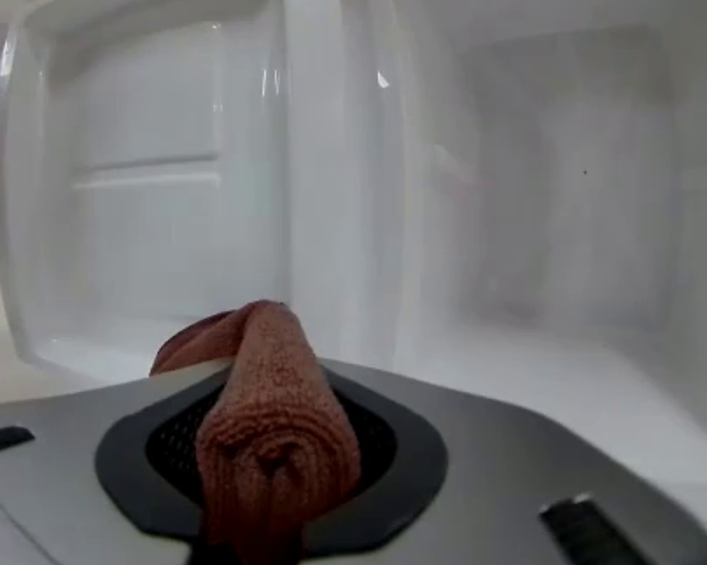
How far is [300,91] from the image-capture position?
4.30 inches

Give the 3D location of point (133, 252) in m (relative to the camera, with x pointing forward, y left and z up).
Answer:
(0.151, 0.160, 0.015)

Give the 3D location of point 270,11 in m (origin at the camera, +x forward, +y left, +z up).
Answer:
(0.110, 0.042, 0.176)

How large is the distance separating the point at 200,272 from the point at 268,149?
0.321 feet

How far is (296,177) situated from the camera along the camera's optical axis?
123 mm

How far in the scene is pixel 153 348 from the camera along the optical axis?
17.6 cm

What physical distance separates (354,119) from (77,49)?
0.806 feet

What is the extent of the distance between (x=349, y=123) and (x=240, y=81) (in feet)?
0.285

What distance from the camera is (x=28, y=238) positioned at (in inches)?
4.54

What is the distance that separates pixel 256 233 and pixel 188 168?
6.7cm

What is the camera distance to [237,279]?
6.60 inches

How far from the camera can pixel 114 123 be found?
11.6cm

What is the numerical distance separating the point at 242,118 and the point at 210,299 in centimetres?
13.0

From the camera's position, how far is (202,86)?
0.408 feet

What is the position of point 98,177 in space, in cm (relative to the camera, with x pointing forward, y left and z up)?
(12.6, 18.7, 7.1)

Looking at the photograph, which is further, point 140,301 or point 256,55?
point 140,301

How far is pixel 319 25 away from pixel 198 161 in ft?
0.377

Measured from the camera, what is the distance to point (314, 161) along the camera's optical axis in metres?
0.120

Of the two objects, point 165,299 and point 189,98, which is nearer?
point 189,98

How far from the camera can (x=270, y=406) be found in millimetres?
56
